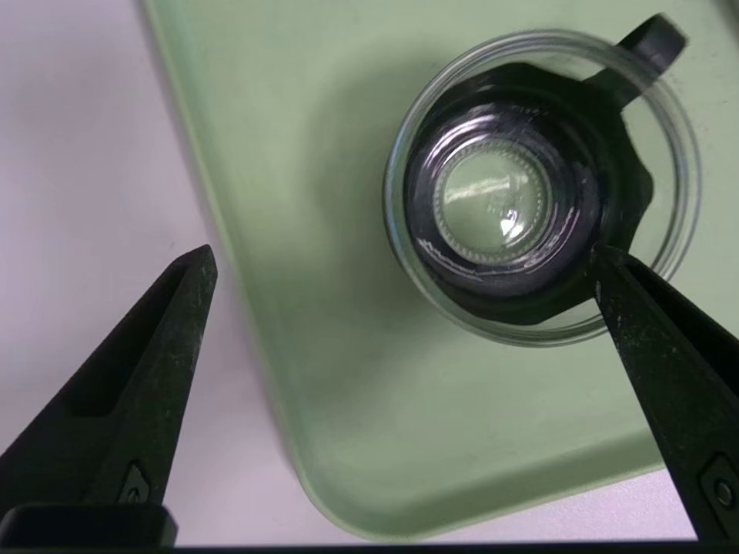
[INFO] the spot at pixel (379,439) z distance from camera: 175 mm
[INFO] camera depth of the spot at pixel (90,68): 166 mm
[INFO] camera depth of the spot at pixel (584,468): 177 mm
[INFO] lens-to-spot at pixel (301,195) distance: 168 mm
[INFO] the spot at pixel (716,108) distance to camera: 169 mm
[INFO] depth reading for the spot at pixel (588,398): 176 mm
